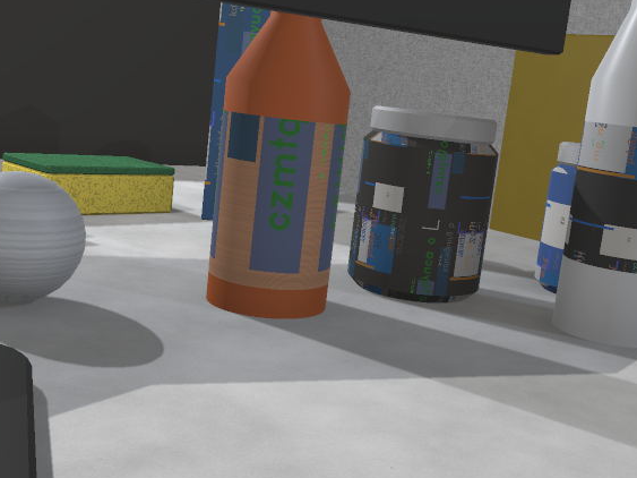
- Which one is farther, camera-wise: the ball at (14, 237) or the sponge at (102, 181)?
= sponge
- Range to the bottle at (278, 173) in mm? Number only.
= 393
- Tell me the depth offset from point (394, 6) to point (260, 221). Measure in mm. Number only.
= 160
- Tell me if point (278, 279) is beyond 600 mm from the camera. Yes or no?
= no
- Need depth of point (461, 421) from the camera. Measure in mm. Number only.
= 298
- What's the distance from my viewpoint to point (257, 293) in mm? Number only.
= 404
